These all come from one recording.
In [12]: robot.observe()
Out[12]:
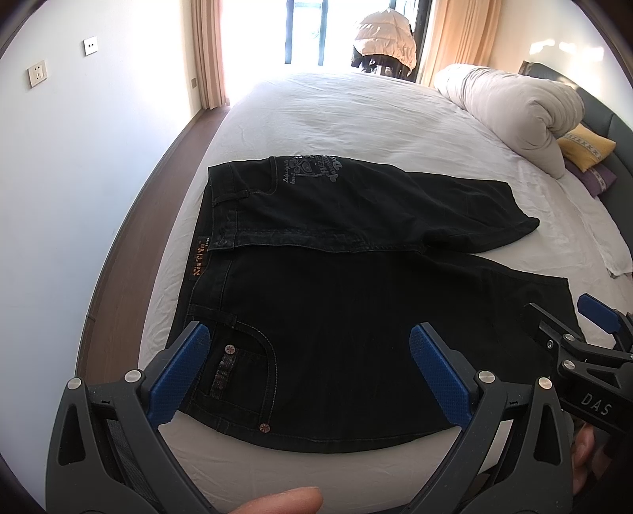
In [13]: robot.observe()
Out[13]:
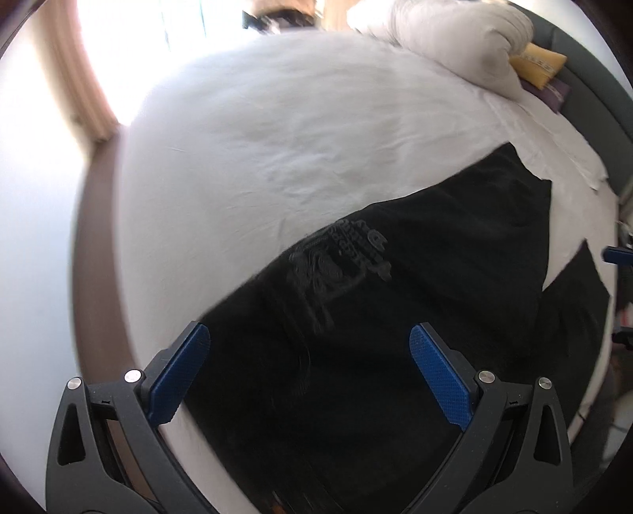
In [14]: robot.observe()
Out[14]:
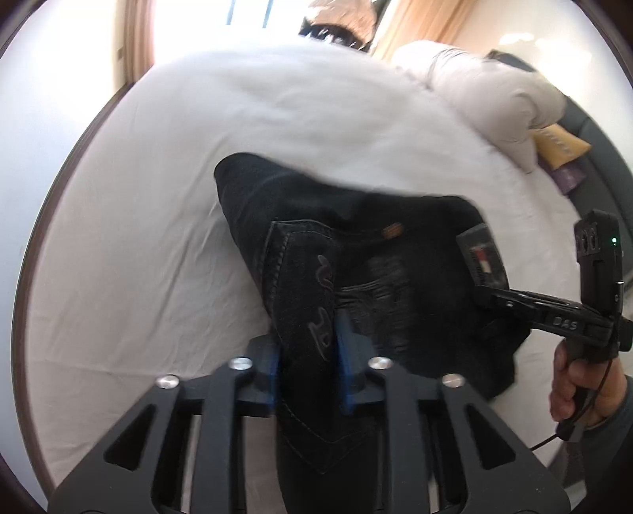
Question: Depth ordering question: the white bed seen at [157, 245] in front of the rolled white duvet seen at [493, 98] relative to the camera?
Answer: Yep.

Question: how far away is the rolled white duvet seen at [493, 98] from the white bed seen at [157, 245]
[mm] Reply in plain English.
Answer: The straight-line distance between the white bed seen at [157, 245] and the rolled white duvet seen at [493, 98] is 1107 mm.

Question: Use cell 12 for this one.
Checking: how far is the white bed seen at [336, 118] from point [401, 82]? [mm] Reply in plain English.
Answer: The direct distance between the white bed seen at [336, 118] and point [401, 82] works out to 986 mm.

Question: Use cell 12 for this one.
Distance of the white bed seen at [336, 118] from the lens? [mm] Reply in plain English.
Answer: The photo places the white bed seen at [336, 118] at a depth of 609 mm.

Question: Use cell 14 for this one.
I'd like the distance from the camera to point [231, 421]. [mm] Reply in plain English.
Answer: Along the camera's viewing axis, point [231, 421] is 51 mm out.

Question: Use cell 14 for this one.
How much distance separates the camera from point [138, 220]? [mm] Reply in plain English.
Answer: From where the picture was taken, point [138, 220] is about 175 mm away.

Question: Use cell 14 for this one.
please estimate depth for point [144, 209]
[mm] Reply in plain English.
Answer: Point [144, 209] is at a depth of 182 mm.

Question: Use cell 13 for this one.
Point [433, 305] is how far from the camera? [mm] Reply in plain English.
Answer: The depth at point [433, 305] is 194 mm.

